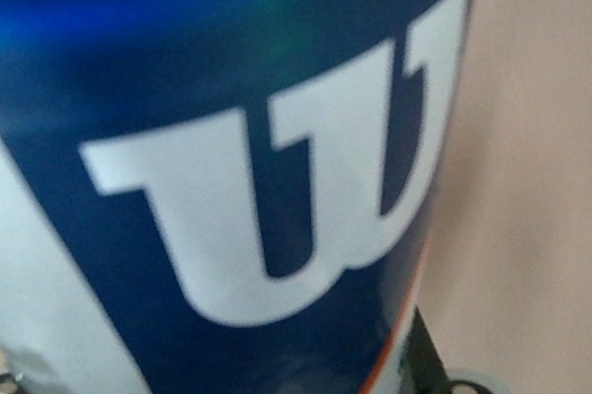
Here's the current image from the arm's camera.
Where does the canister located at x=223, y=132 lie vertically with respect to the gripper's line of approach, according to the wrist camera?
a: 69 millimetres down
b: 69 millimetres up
b: 69 millimetres up
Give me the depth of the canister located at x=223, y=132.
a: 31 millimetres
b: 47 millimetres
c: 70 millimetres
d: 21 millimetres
c: 70 millimetres
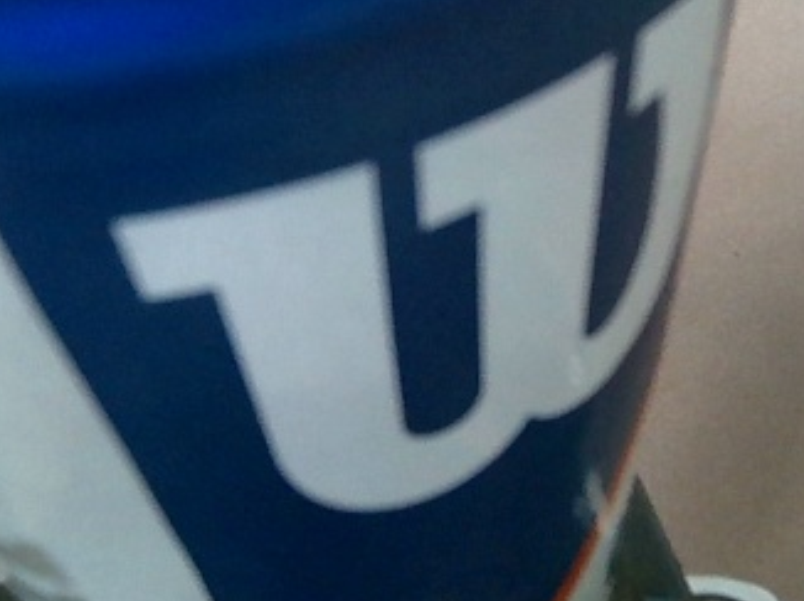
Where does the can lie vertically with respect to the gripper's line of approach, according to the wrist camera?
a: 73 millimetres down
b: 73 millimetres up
b: 73 millimetres up
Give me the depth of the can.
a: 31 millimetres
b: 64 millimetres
b: 64 millimetres
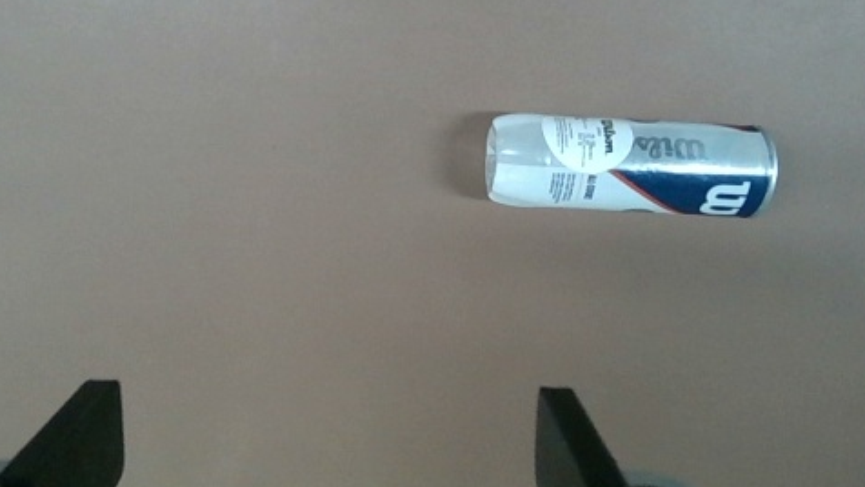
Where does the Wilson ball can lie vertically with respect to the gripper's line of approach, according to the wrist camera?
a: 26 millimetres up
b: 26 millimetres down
a: 26 millimetres up
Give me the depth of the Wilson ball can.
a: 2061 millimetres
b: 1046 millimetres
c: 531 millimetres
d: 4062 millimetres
c: 531 millimetres
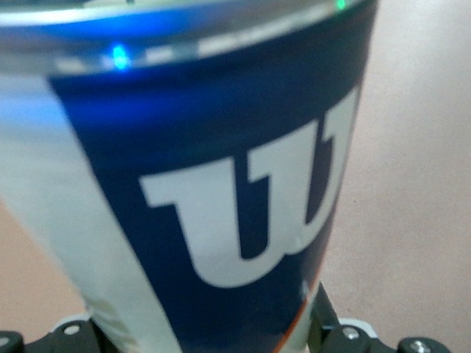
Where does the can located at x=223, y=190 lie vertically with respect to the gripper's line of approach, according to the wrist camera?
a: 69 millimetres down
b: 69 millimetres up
b: 69 millimetres up
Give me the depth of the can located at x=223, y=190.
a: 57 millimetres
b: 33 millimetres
a: 57 millimetres
